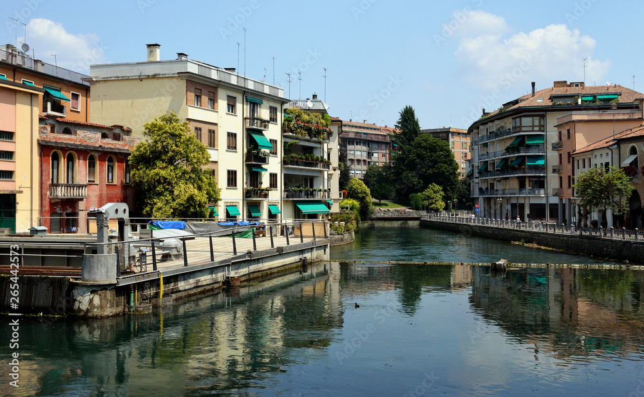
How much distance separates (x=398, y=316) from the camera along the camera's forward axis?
77.4ft

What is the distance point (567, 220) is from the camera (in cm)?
7188

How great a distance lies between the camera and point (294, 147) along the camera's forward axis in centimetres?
6247

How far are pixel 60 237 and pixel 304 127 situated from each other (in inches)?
1421

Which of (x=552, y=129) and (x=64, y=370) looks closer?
(x=64, y=370)

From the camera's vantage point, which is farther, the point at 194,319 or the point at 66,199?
the point at 66,199

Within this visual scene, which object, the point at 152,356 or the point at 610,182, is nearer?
the point at 152,356

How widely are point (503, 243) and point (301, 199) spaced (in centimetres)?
2175

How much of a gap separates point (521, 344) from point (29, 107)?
28.8 metres

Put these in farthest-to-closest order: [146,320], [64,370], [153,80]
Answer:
[153,80] → [146,320] → [64,370]

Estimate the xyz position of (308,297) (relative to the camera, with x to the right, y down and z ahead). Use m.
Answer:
(-0.63, 4.74, 27.84)

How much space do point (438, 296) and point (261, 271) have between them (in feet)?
32.5

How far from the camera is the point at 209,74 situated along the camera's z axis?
46250mm

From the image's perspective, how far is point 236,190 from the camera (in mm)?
50000

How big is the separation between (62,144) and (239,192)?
1839 centimetres

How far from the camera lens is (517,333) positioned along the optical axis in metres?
20.5

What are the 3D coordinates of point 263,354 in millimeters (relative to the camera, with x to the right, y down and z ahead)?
(-1763, 4734, 17625)

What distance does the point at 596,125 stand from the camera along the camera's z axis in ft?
216

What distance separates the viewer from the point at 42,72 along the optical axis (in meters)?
42.4

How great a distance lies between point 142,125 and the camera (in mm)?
44125

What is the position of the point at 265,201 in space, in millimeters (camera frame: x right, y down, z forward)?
(-5243, 240, 54219)

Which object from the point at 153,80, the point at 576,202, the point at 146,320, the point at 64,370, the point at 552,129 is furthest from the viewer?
the point at 552,129

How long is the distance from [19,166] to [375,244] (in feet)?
119
